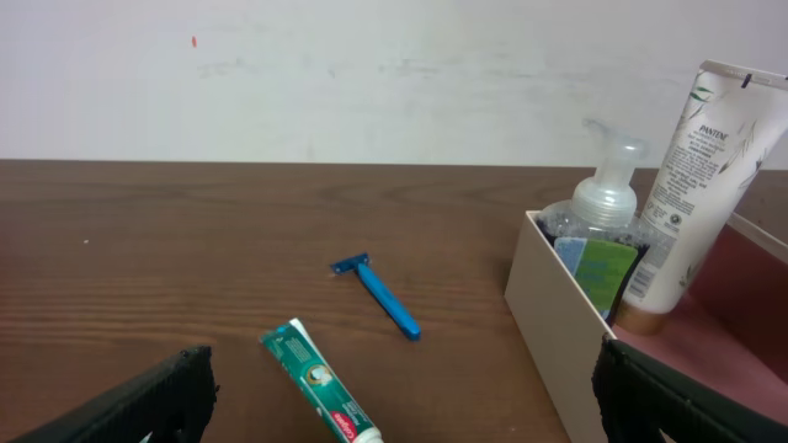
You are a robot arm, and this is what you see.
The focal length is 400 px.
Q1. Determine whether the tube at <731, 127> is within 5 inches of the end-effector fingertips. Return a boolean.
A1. false

